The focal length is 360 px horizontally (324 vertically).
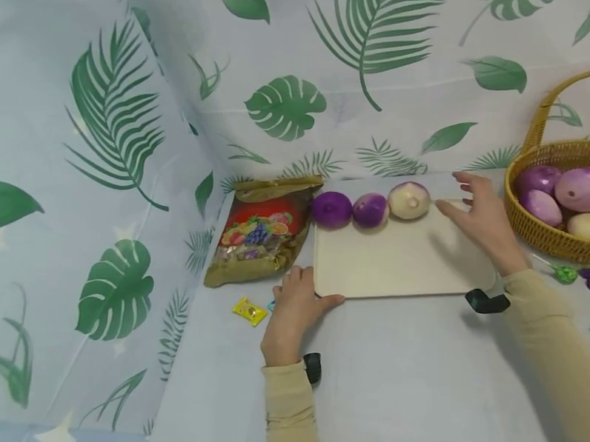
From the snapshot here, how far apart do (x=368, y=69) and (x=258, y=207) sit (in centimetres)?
35.8

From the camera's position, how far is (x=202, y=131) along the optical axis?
706mm

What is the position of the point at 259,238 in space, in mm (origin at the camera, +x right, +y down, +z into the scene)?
(-65, 35, 671)

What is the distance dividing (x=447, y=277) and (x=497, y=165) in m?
0.303

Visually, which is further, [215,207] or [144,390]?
[215,207]

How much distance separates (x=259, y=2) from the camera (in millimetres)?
479

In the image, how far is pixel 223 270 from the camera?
68.2cm

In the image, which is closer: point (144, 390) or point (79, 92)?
point (79, 92)

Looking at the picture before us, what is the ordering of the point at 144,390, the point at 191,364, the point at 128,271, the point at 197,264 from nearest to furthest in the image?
the point at 128,271 < the point at 144,390 < the point at 191,364 < the point at 197,264

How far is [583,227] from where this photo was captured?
52.7 centimetres

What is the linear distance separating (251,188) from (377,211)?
0.984 ft

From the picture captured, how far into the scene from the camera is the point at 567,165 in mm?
659

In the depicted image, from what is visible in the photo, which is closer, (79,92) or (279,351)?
(79,92)

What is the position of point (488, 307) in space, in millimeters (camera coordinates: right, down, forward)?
(259, 128, 472)

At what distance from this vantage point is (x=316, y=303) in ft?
1.840

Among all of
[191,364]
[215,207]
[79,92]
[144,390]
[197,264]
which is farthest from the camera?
[215,207]

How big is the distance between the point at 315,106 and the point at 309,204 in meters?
0.213

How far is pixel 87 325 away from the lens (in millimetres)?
425

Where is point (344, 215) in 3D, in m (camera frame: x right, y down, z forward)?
(0.096, -0.012, 0.678)

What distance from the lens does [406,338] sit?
21.73 inches

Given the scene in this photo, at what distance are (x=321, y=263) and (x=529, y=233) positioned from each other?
35.9 cm

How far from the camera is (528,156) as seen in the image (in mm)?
627

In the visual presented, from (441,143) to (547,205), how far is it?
0.729ft
